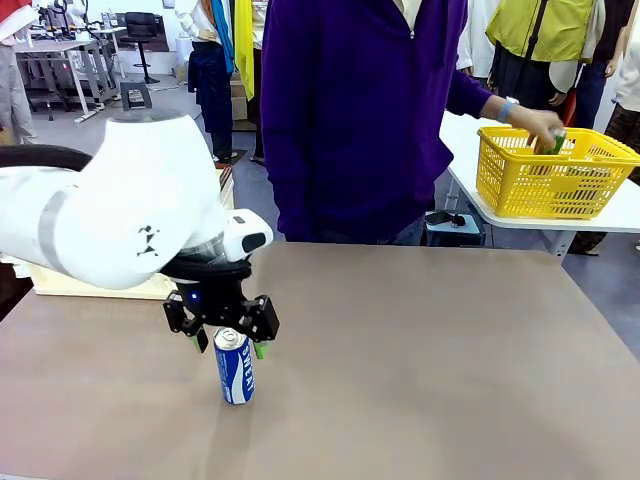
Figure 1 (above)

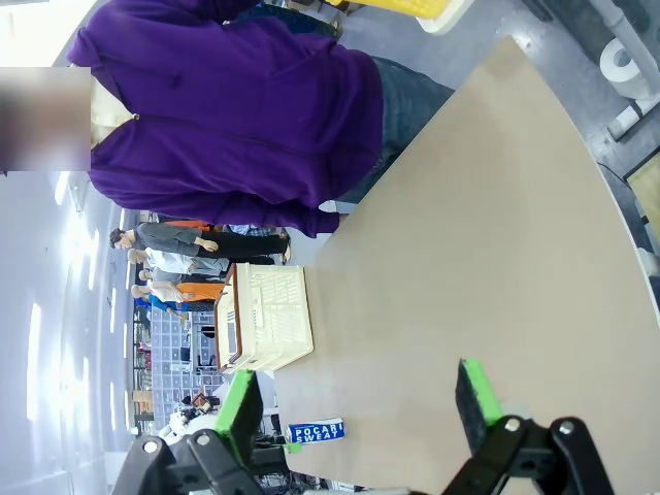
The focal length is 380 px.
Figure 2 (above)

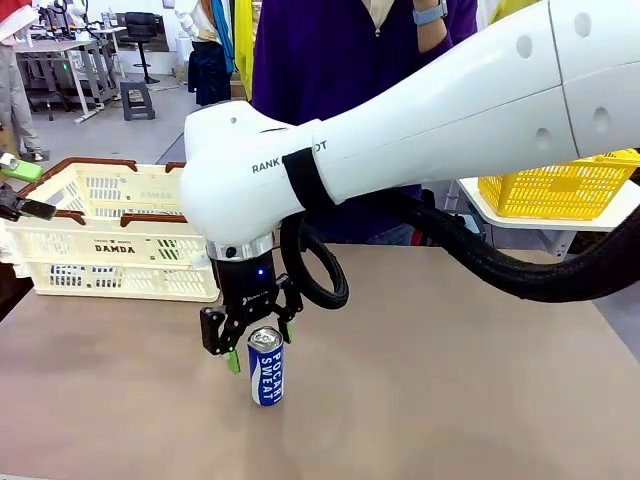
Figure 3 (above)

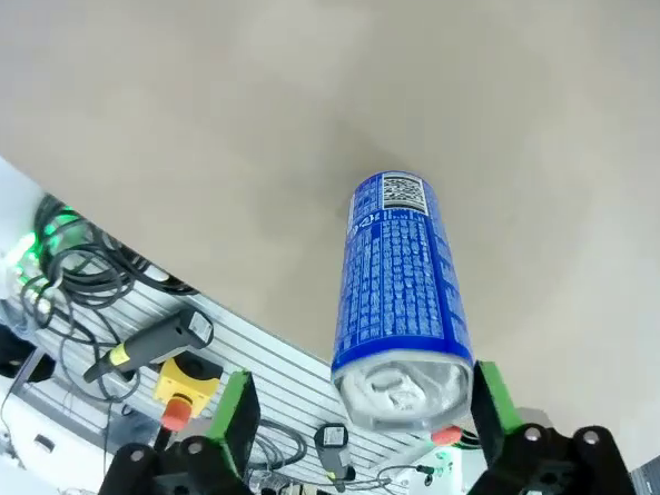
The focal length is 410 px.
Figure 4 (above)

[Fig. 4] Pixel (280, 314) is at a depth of 282 millimeters.
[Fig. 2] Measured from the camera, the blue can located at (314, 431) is 778 millimeters away.
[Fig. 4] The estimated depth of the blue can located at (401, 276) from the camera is 131 millimeters.
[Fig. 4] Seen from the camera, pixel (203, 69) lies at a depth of 188 millimeters.
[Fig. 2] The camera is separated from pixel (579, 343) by 324 millimeters.
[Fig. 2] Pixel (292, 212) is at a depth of 819 millimeters.
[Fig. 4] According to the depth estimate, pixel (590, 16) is 145 millimeters from the camera.
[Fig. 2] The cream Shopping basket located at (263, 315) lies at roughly 958 millimeters from the camera.
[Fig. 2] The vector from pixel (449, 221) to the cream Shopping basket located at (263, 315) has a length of 576 millimeters.
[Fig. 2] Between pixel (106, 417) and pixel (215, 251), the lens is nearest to pixel (215, 251).
